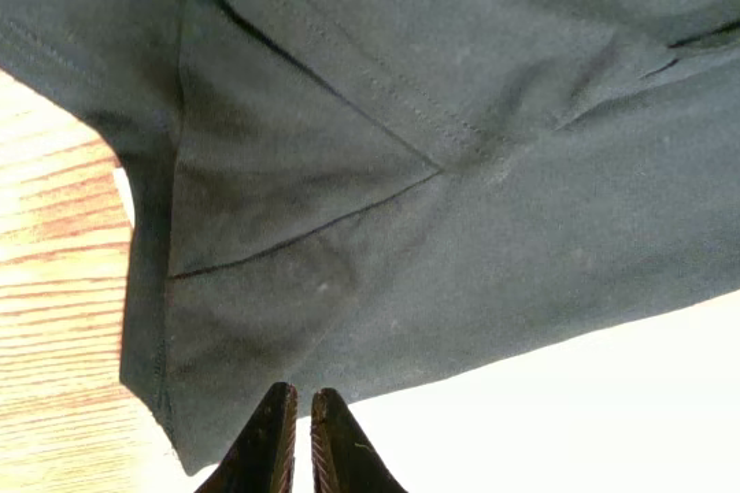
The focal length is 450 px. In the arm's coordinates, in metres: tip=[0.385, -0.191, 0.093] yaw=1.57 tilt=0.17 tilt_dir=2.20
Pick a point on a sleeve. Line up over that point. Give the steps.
Sleeve: at (73, 55)
Where the gripper would land: (272, 246)
Gap right in the picture ≈ -0.068 m
Gap up in the picture ≈ 0.073 m
Picture right, in the arm's axes = (cos(yaw), sin(yaw)) = (cos(1.57), sin(1.57)) = (0.001, 1.000)
Picture up, in the arm's axes = (-sin(yaw), cos(yaw)) = (-1.000, 0.001)
Move = gap right × picture right + gap up × picture up = -0.068 × (0.001, 1.000) + 0.073 × (-1.000, 0.001) = (-0.073, -0.068) m
New position = tip + move = (0.385, -0.191) + (-0.073, -0.068) = (0.312, -0.259) m
Length of the move = √((-0.073)² + (-0.068)²) = 0.100 m
Lined up before the move (within 0.02 m)? 0.100 ≥ 0.02, so no
